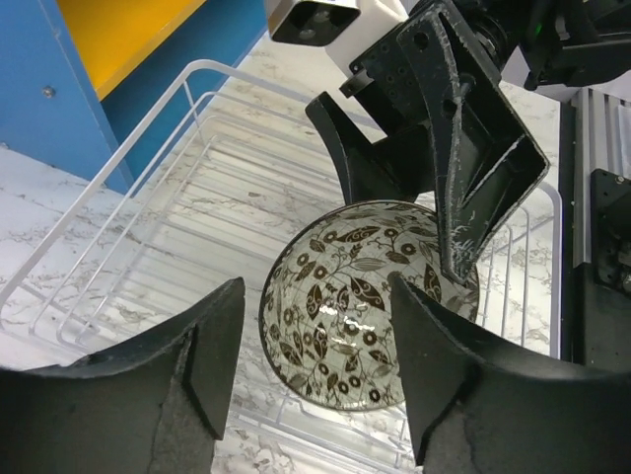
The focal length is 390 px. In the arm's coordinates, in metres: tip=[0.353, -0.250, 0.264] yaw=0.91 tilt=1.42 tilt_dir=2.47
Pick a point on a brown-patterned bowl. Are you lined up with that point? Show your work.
Brown-patterned bowl: pixel (327, 338)
Where the gripper would land if lowered straight down: (303, 348)
Offset right in the picture: about 0.014 m
Offset up in the picture: about 0.007 m
Picture right, in the arm's axes = (cos(yaw), sin(yaw)) = (cos(0.91), sin(0.91)) = (0.614, 0.790)
Picture up, in the arm's axes = (-sin(yaw), cos(yaw)) = (-0.790, 0.614)
Move = offset right * picture right + offset up * picture up = 0.014 * (0.614, 0.790) + 0.007 * (-0.790, 0.614) = (0.003, 0.015) m
Goal = tip + move = (0.353, -0.250) + (0.003, 0.015) = (0.356, -0.235) m
Distance to move = sqrt(0.003^2 + 0.015^2) = 0.015 m
Lined up (within 0.02 m)? 0.015 < 0.02, so yes
